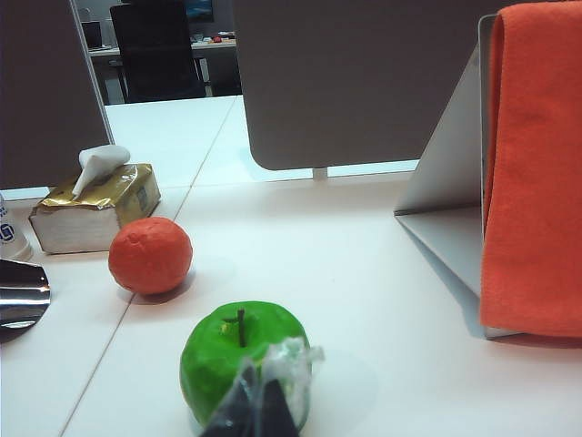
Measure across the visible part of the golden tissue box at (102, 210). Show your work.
Real size ≈ 15.7 cm
Endpoints: (33, 229), (159, 196)
Size in pixels = √((159 - 33)² + (229 - 196)²) = 130 px
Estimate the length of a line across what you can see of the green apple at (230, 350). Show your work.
Real size ≈ 7.5 cm
Endpoints: (182, 388), (285, 309)
Size in pixels = √((285 - 182)² + (388 - 309)²) = 130 px
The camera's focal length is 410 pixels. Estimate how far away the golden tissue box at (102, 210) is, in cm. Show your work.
Depth = focal length · real size / size in pixels = 410 · 15.7 / 130 = 49.5 cm
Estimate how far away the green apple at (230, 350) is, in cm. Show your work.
Depth = focal length · real size / size in pixels = 410 · 7.5 / 130 = 23.7 cm
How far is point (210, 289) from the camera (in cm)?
40.2
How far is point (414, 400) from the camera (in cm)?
27.5
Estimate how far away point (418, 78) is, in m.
0.565
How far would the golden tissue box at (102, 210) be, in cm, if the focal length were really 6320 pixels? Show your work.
Depth = focal length · real size / size in pixels = 6320 · 15.7 / 130 = 763.3 cm
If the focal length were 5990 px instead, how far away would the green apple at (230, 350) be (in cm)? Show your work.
Depth = focal length · real size / size in pixels = 5990 · 7.5 / 130 = 345.6 cm
